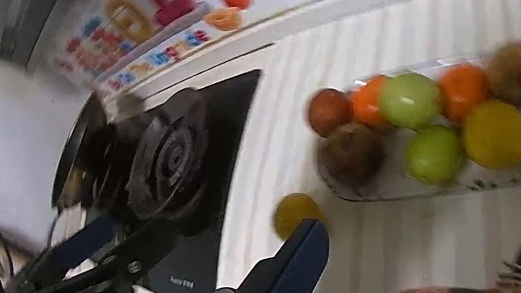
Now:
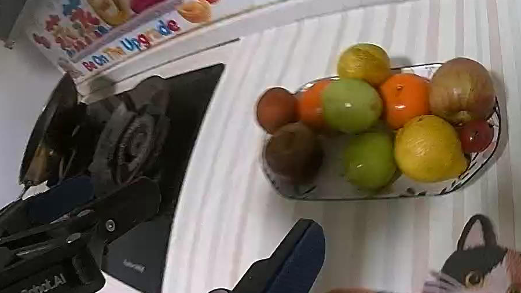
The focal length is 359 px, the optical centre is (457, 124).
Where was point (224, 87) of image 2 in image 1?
[264, 92]
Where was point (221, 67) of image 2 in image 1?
[258, 73]
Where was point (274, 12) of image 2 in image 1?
[310, 13]
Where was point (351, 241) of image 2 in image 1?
[418, 239]
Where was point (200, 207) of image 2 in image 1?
[250, 217]
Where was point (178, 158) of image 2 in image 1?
[221, 169]
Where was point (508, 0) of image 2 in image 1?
out of view
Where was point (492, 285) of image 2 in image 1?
out of view
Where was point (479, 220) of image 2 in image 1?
out of view
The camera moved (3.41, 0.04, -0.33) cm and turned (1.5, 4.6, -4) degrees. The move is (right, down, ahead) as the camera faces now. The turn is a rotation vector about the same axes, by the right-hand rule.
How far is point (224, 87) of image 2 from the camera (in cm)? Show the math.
Match in image 1: (264, 92)
Lens distortion: too large to triangulate
Depth by eye ≈ 49.8 cm
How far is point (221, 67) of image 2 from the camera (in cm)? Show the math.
Match in image 1: (258, 73)
Lens distortion: too large to triangulate
Depth by eye ≈ 52.4 cm
